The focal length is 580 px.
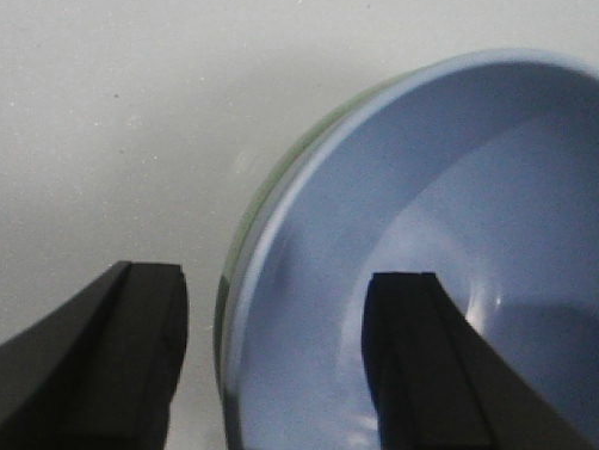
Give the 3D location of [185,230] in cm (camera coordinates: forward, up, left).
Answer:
(19.8, -0.2, 3.9)

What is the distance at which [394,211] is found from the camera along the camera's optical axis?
0.186 metres

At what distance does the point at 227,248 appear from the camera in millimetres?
201

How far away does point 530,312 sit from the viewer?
0.188 m

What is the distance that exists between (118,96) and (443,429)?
150mm

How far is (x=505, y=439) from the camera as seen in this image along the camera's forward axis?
0.247 feet

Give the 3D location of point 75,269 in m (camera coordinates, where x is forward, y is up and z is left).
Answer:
(0.194, -0.014, 0.074)

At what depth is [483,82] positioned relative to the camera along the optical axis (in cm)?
15.0

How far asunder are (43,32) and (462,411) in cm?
16.7

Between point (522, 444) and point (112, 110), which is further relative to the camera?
point (112, 110)

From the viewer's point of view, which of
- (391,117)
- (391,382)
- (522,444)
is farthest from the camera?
(391,117)

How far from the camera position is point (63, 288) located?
0.638ft

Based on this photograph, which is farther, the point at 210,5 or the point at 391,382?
the point at 210,5

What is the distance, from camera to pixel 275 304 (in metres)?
0.168

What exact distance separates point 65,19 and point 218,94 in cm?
5.4

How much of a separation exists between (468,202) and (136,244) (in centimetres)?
10.9

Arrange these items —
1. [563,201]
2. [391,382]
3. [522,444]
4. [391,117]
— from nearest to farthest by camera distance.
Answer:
[522,444]
[391,382]
[391,117]
[563,201]

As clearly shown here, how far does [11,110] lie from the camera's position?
0.601 feet

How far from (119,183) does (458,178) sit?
0.109 m

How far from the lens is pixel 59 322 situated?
0.295ft

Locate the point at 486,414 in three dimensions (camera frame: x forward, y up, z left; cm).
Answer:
(8.0, -2.4, -2.4)

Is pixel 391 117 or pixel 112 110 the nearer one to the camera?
pixel 391 117

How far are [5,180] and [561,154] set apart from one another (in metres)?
0.170
